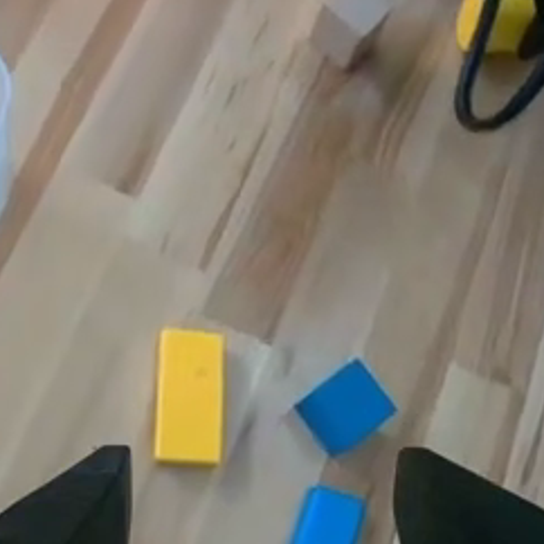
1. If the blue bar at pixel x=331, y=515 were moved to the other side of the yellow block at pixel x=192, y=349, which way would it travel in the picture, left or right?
Left.
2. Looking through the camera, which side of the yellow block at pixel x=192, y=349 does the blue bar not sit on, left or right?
Left.
